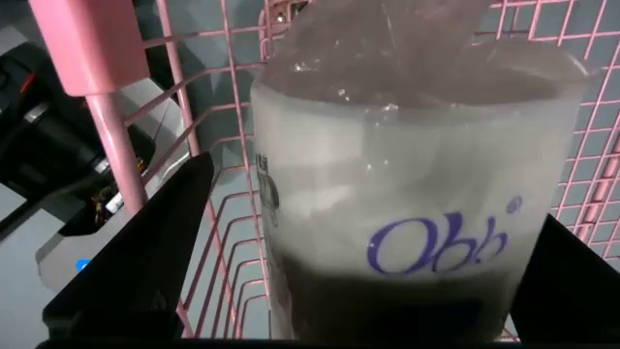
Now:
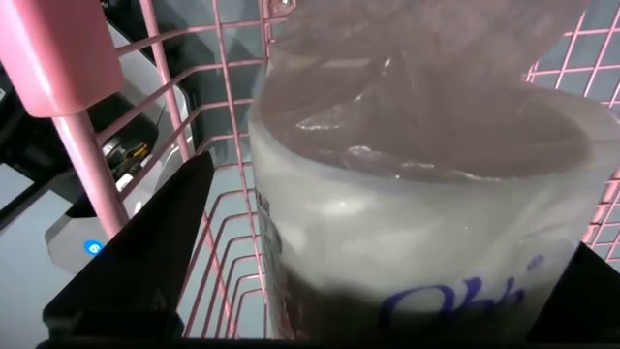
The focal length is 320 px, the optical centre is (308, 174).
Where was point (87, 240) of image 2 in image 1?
[80, 260]
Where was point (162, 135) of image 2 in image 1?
[159, 149]
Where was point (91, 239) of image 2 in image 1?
[84, 259]
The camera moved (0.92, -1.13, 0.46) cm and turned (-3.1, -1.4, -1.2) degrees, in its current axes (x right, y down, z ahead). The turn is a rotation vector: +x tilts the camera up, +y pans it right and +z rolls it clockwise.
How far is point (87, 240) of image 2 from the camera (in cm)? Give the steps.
Match in image 1: (80, 260)
Lens distortion: small
Corrected for the turn = (80, 260) rotated by (3.1, 1.4, 1.2) degrees = (93, 236)
Shift in x = 93 - 87 = 6 px, too small to triangulate
Estimated depth ~ 69.4 cm
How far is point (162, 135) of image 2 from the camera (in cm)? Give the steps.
Match in image 1: (159, 149)
Lens distortion: small
Corrected for the turn = (159, 149) rotated by (3.1, 1.4, 1.2) degrees = (168, 129)
Shift in x = 168 - 162 = 6 px, too small to triangulate
Estimated depth ~ 62.6 cm
